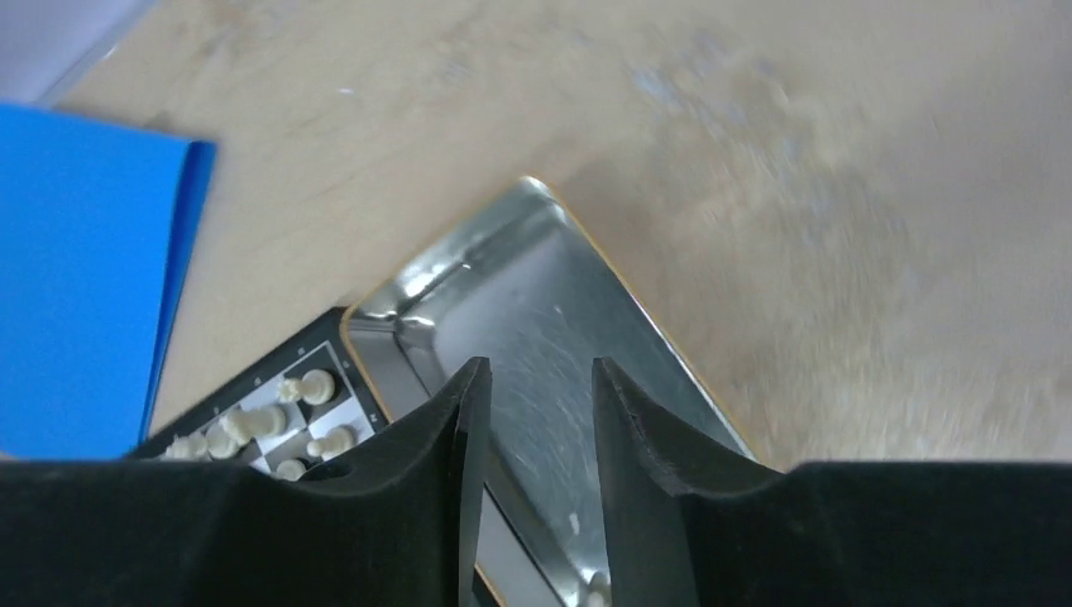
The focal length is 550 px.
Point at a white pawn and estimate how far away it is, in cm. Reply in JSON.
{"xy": [336, 436], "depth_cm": 27.4}
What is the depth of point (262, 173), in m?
0.323
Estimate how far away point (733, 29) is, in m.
0.264
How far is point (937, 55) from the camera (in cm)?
24.3
